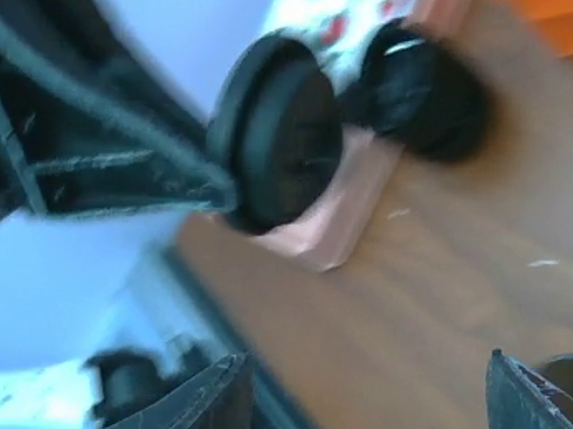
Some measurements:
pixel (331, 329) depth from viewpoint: 590 millimetres
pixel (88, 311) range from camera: 864 millimetres
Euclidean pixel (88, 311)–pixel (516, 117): 597 millimetres
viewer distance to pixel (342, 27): 670 millimetres
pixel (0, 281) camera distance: 794 millimetres
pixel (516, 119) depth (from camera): 509 millimetres
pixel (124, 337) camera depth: 852 millimetres
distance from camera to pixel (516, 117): 510 millimetres
